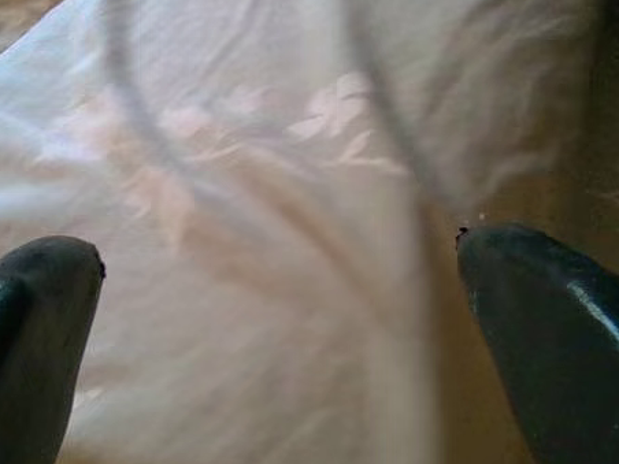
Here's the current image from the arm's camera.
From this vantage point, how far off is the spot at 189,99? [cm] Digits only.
27.6
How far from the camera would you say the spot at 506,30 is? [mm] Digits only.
279
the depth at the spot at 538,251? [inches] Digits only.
3.3
